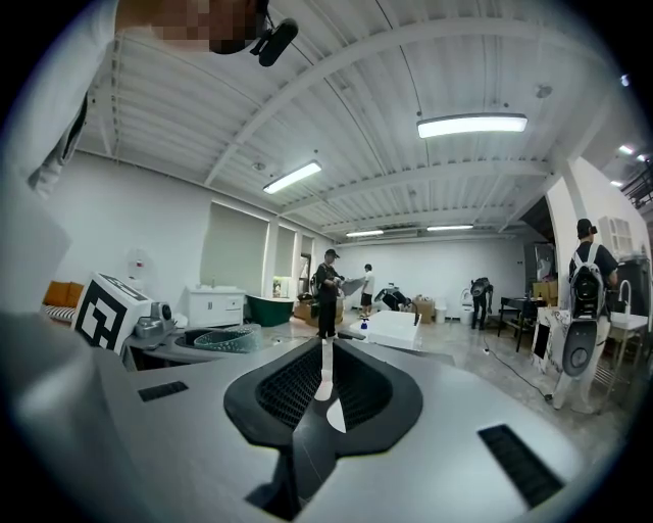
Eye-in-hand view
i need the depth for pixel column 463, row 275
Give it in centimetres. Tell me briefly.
The distance between the lens and pixel column 463, row 275 is 341.8 centimetres.
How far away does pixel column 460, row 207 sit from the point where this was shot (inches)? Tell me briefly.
From where the picture was taken, pixel column 460, row 207 is about 112.7 inches away.
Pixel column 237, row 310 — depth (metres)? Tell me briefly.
In camera coordinates, pixel column 237, row 310 has a depth of 2.628 metres.
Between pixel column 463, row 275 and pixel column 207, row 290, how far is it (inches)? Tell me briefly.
A string stretched from pixel column 207, row 290 to pixel column 463, row 275 would measure 230.5 inches.
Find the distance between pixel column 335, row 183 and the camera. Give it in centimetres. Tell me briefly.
Pixel column 335, row 183 lies at roughly 271.1 centimetres from the camera.
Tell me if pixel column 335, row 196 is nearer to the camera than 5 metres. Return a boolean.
True
